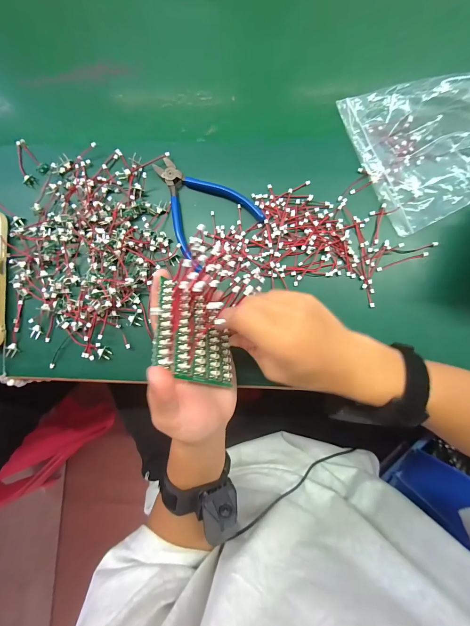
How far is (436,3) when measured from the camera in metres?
0.960

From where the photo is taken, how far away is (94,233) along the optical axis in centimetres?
31.2

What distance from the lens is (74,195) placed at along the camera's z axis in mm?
325

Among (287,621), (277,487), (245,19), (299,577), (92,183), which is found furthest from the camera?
(245,19)

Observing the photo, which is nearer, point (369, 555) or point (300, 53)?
point (369, 555)

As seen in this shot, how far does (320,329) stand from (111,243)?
0.251m

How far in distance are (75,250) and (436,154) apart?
0.442 metres

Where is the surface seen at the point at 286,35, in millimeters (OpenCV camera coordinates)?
(161, -868, 825)

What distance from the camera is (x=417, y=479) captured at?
1.827 ft

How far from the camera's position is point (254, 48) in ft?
2.770

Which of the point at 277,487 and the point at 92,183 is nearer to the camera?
the point at 92,183

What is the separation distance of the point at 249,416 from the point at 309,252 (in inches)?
15.44

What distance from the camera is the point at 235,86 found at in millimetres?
922

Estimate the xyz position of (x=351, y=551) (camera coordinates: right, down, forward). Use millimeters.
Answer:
(122, 251, 277)

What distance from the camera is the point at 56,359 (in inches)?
12.36

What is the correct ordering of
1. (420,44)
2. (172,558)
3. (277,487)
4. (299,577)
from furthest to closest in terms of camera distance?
(420,44)
(277,487)
(172,558)
(299,577)

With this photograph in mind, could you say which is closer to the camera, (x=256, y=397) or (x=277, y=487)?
(x=277, y=487)

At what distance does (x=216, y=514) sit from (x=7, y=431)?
23.25 inches

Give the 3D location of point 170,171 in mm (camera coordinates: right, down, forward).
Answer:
(-77, -170, 316)

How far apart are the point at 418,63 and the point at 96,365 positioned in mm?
1565

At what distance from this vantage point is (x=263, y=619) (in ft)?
0.717

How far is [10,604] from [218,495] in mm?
1450

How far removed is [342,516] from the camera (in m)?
0.315
